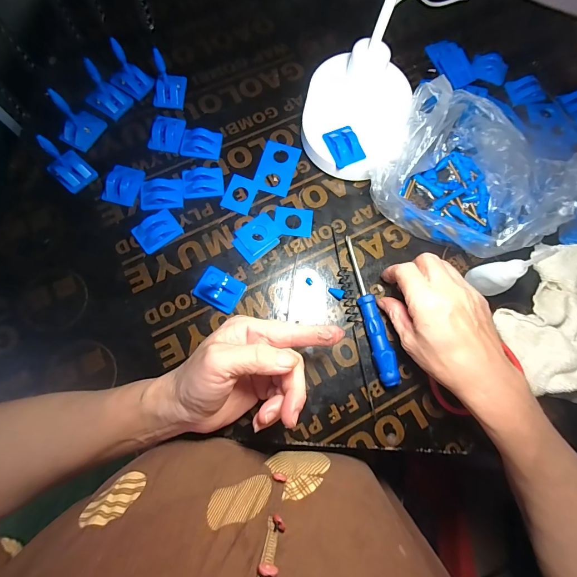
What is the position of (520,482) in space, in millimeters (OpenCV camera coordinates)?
(181, 151, 260)

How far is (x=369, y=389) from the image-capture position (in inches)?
12.56

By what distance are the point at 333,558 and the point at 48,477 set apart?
21.4 centimetres

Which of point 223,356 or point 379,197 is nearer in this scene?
point 223,356

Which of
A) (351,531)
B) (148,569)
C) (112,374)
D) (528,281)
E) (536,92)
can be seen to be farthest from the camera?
(536,92)

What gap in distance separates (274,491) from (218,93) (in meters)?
0.419

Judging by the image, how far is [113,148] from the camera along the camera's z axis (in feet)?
1.211

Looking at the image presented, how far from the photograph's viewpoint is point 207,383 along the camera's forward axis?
22.8 cm

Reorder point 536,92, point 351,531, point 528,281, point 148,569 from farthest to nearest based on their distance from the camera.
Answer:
point 536,92, point 528,281, point 351,531, point 148,569

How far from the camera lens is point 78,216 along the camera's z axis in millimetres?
346

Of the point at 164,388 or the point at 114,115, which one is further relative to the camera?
the point at 114,115

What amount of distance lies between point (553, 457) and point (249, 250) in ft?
0.997

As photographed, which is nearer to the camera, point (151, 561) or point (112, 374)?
point (151, 561)

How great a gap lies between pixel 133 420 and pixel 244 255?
0.176 metres

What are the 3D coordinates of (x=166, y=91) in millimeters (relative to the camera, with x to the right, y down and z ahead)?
(-141, -228, 372)

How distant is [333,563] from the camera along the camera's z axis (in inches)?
8.15

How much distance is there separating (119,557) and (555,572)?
312mm

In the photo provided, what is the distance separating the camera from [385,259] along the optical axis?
0.352 metres

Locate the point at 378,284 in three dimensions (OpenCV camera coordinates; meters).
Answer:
(0.095, -0.005, 0.344)

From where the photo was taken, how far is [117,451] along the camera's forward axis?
0.262 m

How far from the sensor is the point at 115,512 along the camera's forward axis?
0.213 meters

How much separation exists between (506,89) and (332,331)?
39.9cm

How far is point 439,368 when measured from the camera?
10.42 inches
